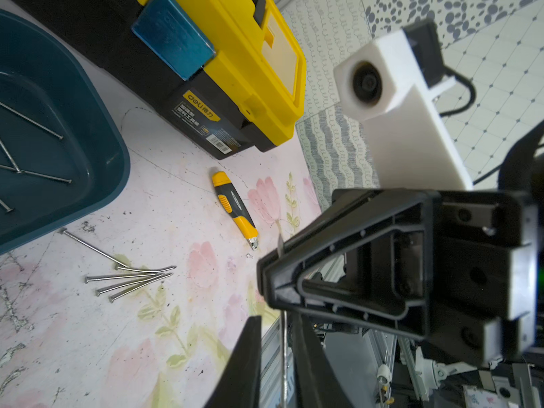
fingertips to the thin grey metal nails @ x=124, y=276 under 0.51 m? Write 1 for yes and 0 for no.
1
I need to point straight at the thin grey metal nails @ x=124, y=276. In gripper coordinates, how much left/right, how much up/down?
left by 0.177 m; down by 0.107 m
